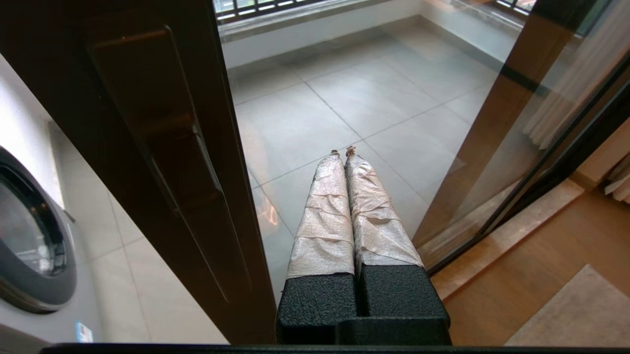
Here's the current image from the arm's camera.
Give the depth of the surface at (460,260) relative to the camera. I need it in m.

1.359 m

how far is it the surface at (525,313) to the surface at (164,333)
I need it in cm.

131.5 cm

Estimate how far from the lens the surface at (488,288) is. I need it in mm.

1279 mm

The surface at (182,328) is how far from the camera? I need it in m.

1.060 m

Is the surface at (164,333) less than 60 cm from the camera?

no

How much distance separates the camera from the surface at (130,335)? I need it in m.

1.032 m

